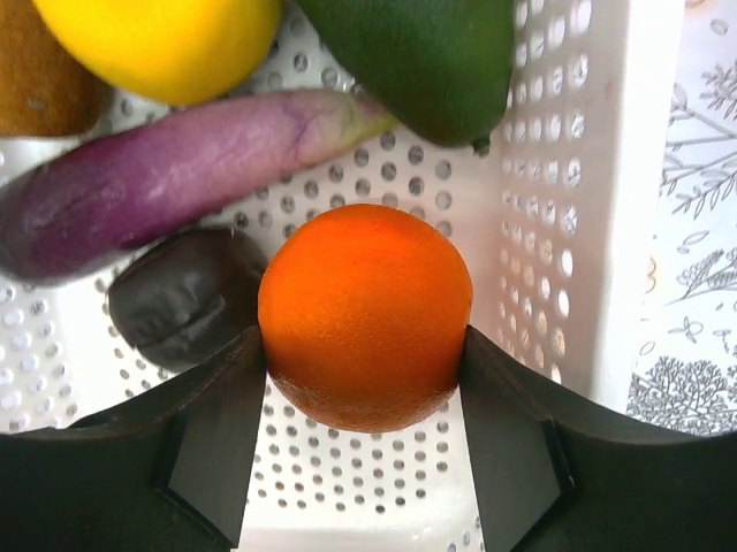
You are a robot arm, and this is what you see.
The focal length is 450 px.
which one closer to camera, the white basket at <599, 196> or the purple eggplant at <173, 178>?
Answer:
The white basket.
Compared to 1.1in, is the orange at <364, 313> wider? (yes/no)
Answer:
Yes.
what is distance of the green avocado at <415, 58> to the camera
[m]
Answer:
0.121m.
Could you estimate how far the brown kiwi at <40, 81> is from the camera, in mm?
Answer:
145mm.
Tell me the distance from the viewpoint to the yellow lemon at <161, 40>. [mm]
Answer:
121mm.
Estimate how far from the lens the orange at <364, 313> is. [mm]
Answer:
122mm.
